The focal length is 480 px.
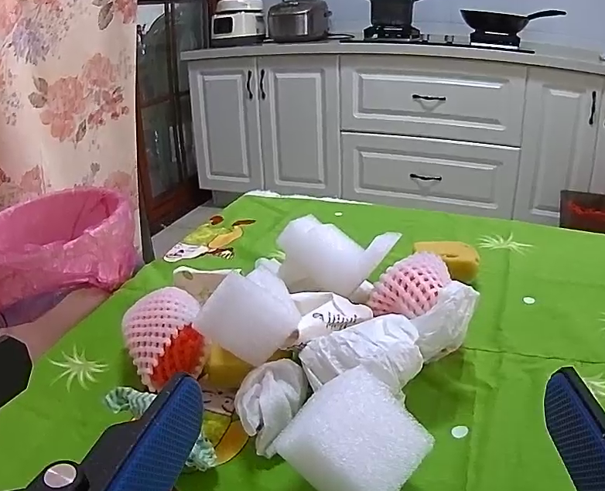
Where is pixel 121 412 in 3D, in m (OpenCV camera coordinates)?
(-0.154, 0.136, 0.361)

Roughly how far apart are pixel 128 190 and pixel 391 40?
1338 mm

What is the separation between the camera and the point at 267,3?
7.858 feet

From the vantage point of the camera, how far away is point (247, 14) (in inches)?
82.36

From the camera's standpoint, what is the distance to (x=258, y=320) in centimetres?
33.2

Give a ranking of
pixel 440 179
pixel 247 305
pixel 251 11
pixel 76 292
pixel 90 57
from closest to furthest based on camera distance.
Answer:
pixel 247 305 < pixel 76 292 < pixel 90 57 < pixel 440 179 < pixel 251 11

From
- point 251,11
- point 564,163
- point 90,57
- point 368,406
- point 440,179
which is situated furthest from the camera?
point 251,11

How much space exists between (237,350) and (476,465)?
187 mm

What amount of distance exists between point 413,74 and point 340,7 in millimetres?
793

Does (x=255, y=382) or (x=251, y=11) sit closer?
(x=255, y=382)

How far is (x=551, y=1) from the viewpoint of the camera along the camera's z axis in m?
1.799

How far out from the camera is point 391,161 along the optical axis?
1916 mm

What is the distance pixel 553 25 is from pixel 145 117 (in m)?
2.013

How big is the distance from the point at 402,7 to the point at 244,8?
0.753 metres

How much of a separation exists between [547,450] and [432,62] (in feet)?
5.461

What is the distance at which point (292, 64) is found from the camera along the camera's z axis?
1916 mm

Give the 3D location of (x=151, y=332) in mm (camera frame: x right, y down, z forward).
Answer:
(-120, 67, 359)

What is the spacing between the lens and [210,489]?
11.45 inches

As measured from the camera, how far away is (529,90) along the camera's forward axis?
1562 mm

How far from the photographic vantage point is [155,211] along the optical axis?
2283 mm

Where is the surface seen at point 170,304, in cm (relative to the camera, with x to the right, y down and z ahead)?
(-10.5, 4.6, 36.8)

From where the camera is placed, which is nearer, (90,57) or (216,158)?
(90,57)

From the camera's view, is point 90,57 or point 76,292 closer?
point 76,292
